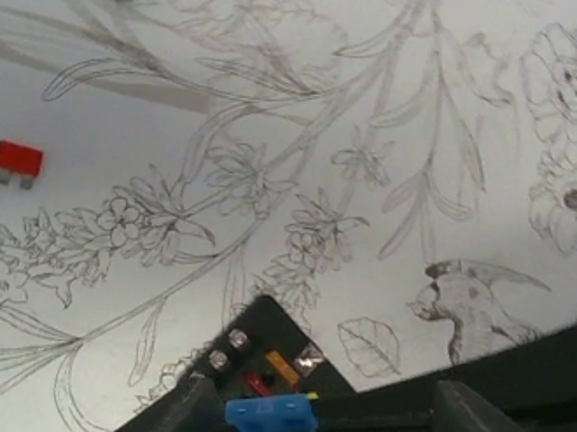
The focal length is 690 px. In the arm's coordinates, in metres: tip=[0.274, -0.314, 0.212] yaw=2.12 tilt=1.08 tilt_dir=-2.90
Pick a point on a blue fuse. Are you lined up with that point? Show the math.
Blue fuse: pixel (270, 415)
Spot straight below the gripper: (284, 392)
Gap right in the image: about -0.003 m
Gap up in the image: about -0.005 m
Image right, in the arm's axes = (cos(yaw), sin(yaw)) = (cos(2.12), sin(2.12)) = (-0.522, 0.853)
Image up, in the arm's axes = (-sin(yaw), cos(yaw)) = (-0.853, -0.522)
Move = gap right * image right + gap up * image up = -0.003 * (-0.522, 0.853) + (-0.005) * (-0.853, -0.522) = (0.006, 0.000) m
Goal = tip + move = (0.274, -0.314) + (0.006, 0.000) = (0.280, -0.314) m
Distance to move = sqrt(0.006^2 + 0.000^2) = 0.006 m
Lined up (within 0.02 m)? 0.006 < 0.02, so yes
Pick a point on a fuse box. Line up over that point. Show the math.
Fuse box: pixel (264, 347)
Spot straight below the gripper: (284, 392)
Gap right in the image: about 0.074 m, ignoring height (the point only appears left of the landing spot because of the viewpoint)
Gap up in the image: about 0.024 m
Image right, in the arm's axes = (cos(yaw), sin(yaw)) = (cos(2.12), sin(2.12)) = (-0.522, 0.853)
Image up, in the arm's axes = (-sin(yaw), cos(yaw)) = (-0.853, -0.522)
Move = gap right * image right + gap up * image up = 0.074 * (-0.522, 0.853) + 0.024 * (-0.853, -0.522) = (-0.059, 0.051) m
Goal = tip + move = (0.274, -0.314) + (-0.059, 0.051) = (0.215, -0.263) m
Distance to move = sqrt((-0.059)^2 + 0.051^2) = 0.078 m
Lined up already (within 0.02 m)? 0.078 >= 0.02, so no
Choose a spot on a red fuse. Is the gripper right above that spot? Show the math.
Red fuse: pixel (21, 158)
Spot straight below the gripper: (284, 392)
Gap right in the image: about -0.042 m
Gap up in the image: about 0.107 m
Image right, in the arm's axes = (cos(yaw), sin(yaw)) = (cos(2.12), sin(2.12)) = (-0.522, 0.853)
Image up, in the arm's axes = (-sin(yaw), cos(yaw)) = (-0.853, -0.522)
Move = gap right * image right + gap up * image up = -0.042 * (-0.522, 0.853) + 0.107 * (-0.853, -0.522) = (-0.069, -0.092) m
Goal = tip + move = (0.274, -0.314) + (-0.069, -0.092) = (0.205, -0.406) m
Distance to move = sqrt((-0.069)^2 + (-0.092)^2) = 0.115 m
Lined up (within 0.02 m)? 0.115 >= 0.02, so no
